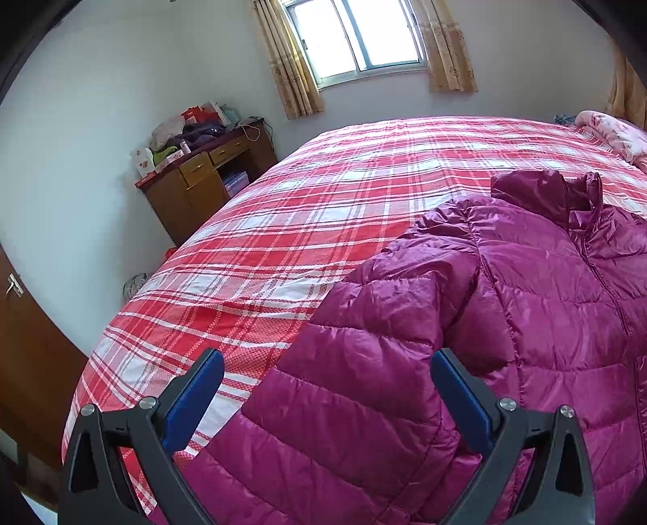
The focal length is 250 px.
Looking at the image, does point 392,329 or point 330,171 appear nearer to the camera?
point 392,329

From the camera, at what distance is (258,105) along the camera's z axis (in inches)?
75.56

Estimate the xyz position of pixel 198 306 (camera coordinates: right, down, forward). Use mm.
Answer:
(-171, 38, 300)

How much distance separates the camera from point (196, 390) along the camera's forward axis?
0.081 meters

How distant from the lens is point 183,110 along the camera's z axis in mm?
1663

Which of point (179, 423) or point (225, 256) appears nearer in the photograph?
point (179, 423)

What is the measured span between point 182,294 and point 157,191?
5.563 feet

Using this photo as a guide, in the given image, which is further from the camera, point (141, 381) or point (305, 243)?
point (305, 243)

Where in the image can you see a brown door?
(24, 355)

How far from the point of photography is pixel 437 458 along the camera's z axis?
3.77 inches

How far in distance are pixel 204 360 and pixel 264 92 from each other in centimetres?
253.7

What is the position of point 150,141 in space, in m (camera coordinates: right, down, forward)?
(-1.465, -1.145, 1.451)

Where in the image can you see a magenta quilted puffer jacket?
[546, 307]

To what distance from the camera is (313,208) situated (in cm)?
43.6

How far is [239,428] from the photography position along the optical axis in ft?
0.511

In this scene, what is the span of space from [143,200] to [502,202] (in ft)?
7.300

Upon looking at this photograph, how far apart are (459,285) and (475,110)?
2109 millimetres

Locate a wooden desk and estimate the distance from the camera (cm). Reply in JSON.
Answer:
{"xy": [202, 182], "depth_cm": 149.2}

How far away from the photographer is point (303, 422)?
0.464ft

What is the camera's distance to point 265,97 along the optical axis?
6.052ft

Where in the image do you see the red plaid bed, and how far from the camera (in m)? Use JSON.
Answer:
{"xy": [307, 226], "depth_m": 0.393}
